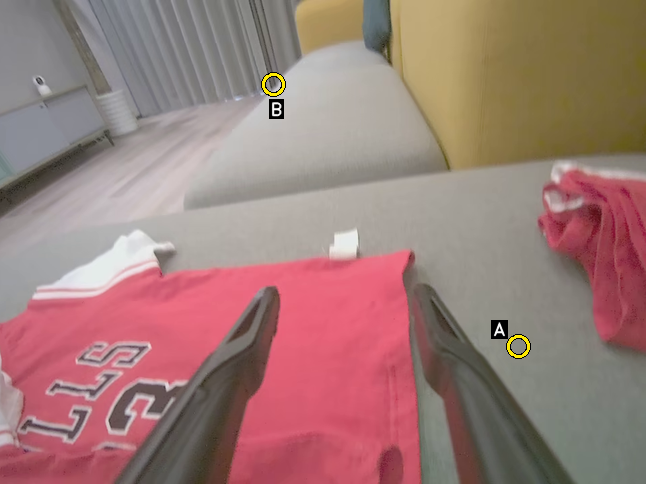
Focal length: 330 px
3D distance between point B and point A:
3.802 m
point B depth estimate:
3.557 m
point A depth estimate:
0.208 m
